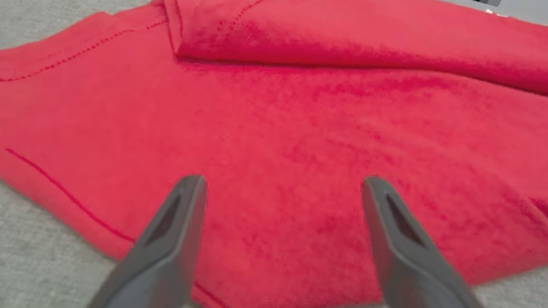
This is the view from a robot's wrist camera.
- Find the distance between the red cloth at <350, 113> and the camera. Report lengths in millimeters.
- Close to 172 millimetres.
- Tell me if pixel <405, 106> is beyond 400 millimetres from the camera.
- no
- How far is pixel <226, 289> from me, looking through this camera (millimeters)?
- Roughly 112 millimetres.
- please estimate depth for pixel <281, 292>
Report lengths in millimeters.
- That's 114 millimetres.
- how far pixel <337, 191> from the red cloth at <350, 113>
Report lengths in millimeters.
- approx 42 millimetres
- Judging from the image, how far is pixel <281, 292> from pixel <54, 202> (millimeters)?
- ~72 millimetres
